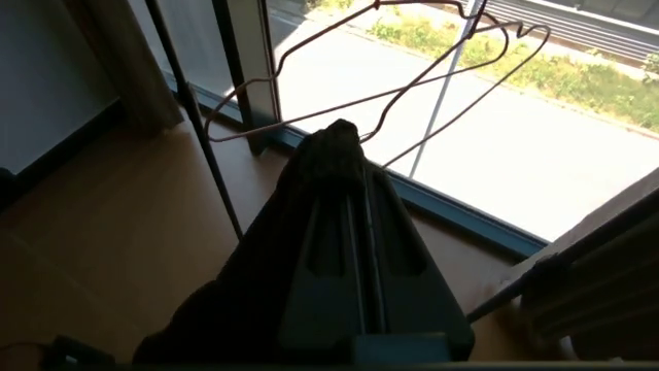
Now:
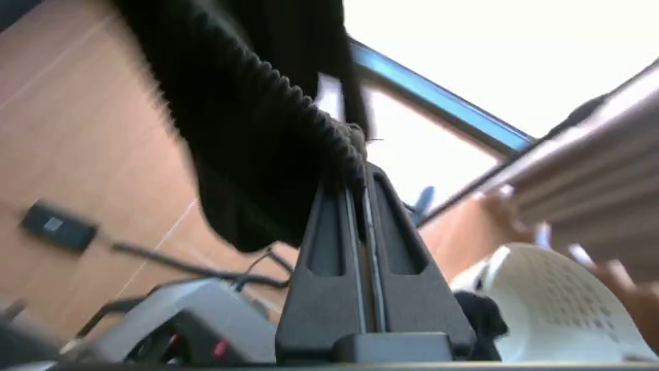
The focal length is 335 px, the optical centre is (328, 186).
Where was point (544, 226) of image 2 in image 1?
[565, 339]
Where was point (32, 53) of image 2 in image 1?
[72, 195]
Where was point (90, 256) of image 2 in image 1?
out of view
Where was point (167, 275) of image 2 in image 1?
out of view
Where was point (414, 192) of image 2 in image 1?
hidden
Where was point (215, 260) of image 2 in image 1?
out of view
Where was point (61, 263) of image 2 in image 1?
out of view
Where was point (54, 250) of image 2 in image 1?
out of view
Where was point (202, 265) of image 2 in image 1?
out of view
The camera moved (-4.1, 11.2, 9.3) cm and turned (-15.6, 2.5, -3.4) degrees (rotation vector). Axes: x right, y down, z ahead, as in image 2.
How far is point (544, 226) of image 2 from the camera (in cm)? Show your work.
Same point in image 1: (565, 339)
Lens distortion: small
With the camera's turn undone = (565, 339) rotated by (15.6, -2.5, 3.4) degrees = (520, 248)
Parallax in x = 520 - 544 = -24 px
Pixels from centre = 520 - 328 = 192 px
Depth = (focal length × move right - pixels from centre × move ahead) / parallax = (335 × (-4.1) - 192 × 9.3) / (-24) = (-1373.5 - 1785.6) / (-24) = -3159.1 / (-24) = 131.6 cm
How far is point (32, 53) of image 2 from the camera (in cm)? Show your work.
Same point in image 1: (72, 195)
Lens distortion: too large to triangulate
Estimated depth ≈ 138.3 cm
